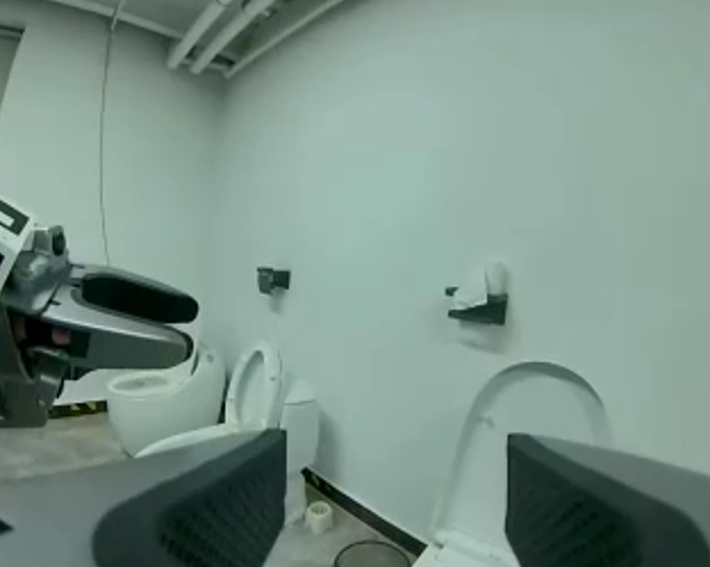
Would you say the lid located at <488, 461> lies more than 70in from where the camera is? No
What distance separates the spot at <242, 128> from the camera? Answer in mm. The spot at <242, 128> sits about 2258mm away.
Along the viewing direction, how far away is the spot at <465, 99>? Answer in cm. Somewhere near 107.3cm.
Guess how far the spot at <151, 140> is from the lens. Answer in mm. About 2251mm from the camera.
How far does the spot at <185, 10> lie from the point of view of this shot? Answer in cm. 193.9cm from the camera.
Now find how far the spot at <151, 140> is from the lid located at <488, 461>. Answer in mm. I'd say 2799mm.
